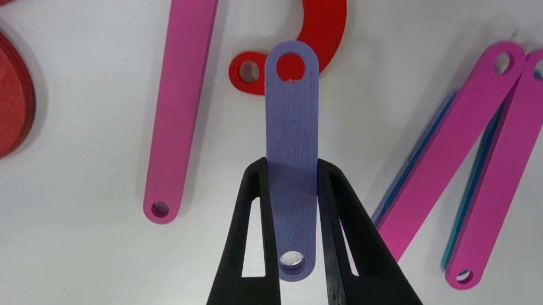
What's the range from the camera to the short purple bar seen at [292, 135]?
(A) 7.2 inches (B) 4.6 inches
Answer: B
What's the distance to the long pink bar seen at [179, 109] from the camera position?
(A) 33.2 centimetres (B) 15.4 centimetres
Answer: B
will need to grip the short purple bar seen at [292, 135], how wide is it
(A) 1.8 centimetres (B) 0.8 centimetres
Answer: A
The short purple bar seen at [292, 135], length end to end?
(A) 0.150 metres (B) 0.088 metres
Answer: B
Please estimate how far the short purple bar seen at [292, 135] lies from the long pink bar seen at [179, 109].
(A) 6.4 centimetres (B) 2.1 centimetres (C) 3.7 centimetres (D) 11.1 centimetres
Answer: A
